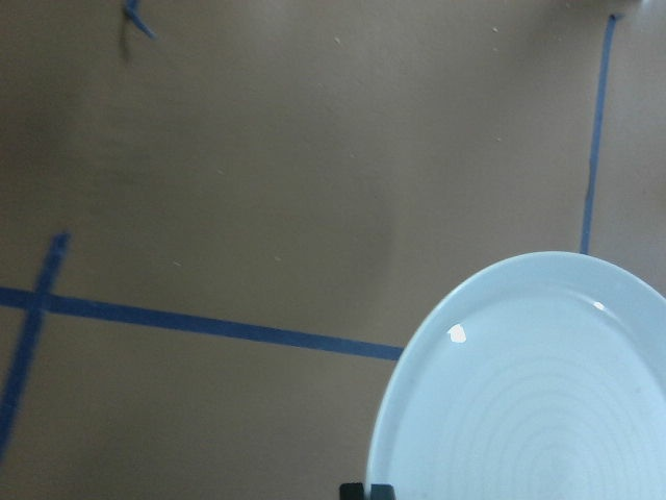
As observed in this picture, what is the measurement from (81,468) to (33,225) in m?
0.135

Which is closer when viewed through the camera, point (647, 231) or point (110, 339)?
point (110, 339)

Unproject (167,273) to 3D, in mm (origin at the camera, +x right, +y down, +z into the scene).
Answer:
(-99, 12, 287)

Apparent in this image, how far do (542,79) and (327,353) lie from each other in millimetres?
301

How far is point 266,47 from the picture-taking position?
32.0 centimetres

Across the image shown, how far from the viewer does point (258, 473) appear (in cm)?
30.3

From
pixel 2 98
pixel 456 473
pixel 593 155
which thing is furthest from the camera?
pixel 593 155

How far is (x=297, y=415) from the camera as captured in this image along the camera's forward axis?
0.315m

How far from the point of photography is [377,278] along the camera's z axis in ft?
1.127

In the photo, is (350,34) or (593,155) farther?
(593,155)

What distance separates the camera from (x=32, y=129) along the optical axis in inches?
10.34

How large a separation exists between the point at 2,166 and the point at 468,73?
1.074 ft

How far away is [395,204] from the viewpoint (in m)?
0.353

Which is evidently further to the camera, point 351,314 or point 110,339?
point 351,314

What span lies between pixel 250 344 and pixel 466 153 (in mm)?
221

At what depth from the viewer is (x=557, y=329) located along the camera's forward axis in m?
0.209

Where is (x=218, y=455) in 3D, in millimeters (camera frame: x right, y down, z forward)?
(-70, 123, 293)

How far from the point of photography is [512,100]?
1.324ft

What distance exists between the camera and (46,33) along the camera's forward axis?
0.879ft

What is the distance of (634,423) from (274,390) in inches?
7.74

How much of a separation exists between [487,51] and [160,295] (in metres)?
0.316

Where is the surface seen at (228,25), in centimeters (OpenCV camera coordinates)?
(-6.7, -14.5, 31.0)

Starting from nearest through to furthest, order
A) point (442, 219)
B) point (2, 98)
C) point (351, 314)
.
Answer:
point (2, 98) < point (351, 314) < point (442, 219)
